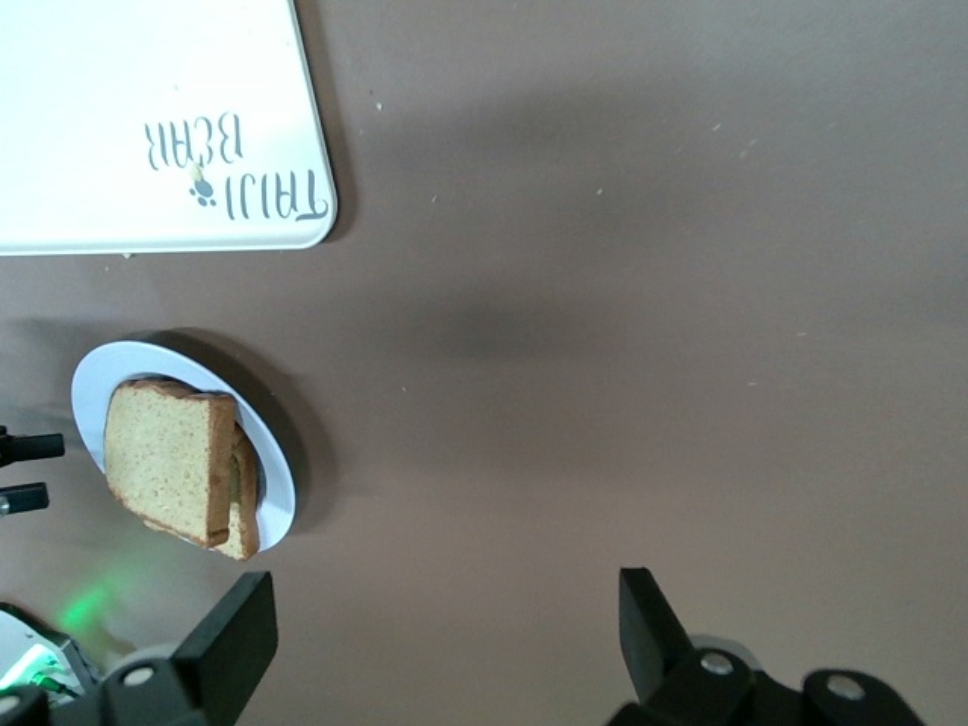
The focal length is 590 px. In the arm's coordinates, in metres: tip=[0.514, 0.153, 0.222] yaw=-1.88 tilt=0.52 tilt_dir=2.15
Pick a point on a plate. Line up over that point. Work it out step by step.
Plate: pixel (112, 363)
Spot straight below the gripper: (590, 291)
Offset right in the image ≈ -0.375 m
Offset up in the image ≈ -0.095 m
Image right, in the arm's axes = (cos(yaw), sin(yaw)) = (cos(-1.88), sin(-1.88)) = (-0.304, -0.953)
Image up, in the arm's axes = (-sin(yaw), cos(yaw)) = (0.953, -0.304)
Move = offset right × image right + offset up × image up = -0.375 × (-0.304, -0.953) + (-0.095) × (0.953, -0.304) = (0.023, 0.386) m
Goal = tip + move = (0.514, 0.153) + (0.023, 0.386) = (0.537, 0.539) m
Distance to move = √(0.023² + 0.386²) = 0.387 m
Already lined up (within 0.02 m)? 0.387 ≥ 0.02, so no
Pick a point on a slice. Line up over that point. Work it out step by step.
Slice: pixel (170, 434)
Spot straight below the gripper: (590, 291)
Offset right in the image ≈ -0.310 m
Offset up in the image ≈ -0.137 m
Image right, in the arm's axes = (cos(yaw), sin(yaw)) = (cos(-1.88), sin(-1.88)) = (-0.304, -0.953)
Image up, in the arm's axes = (-sin(yaw), cos(yaw)) = (0.953, -0.304)
Move = offset right × image right + offset up × image up = -0.310 × (-0.304, -0.953) + (-0.137) × (0.953, -0.304) = (-0.036, 0.337) m
Goal = tip + move = (0.514, 0.153) + (-0.036, 0.337) = (0.478, 0.490) m
Distance to move = √((-0.036)² + 0.337²) = 0.339 m
Already lined up (within 0.02 m)? 0.339 ≥ 0.02, so no
